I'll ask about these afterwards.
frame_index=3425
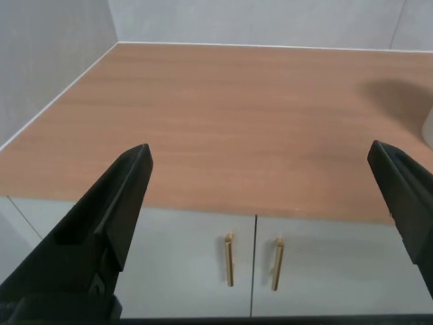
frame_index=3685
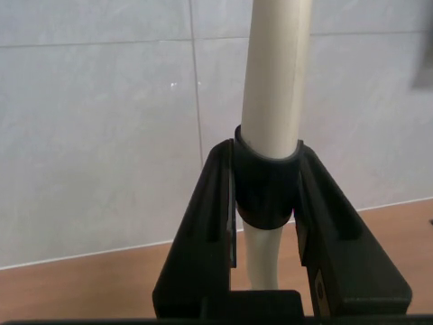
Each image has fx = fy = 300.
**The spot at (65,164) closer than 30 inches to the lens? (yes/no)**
yes

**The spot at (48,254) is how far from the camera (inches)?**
around 22.4 inches

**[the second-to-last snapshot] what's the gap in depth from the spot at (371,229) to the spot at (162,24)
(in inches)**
around 18.0 inches

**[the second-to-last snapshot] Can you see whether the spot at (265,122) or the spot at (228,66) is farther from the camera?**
the spot at (228,66)

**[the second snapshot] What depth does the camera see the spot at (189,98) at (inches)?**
around 18.7 inches

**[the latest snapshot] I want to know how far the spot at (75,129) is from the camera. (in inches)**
around 18.4 inches

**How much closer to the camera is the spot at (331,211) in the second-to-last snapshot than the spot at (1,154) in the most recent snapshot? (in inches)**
4.1 inches

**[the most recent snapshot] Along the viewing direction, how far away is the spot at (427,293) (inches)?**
around 18.3 inches

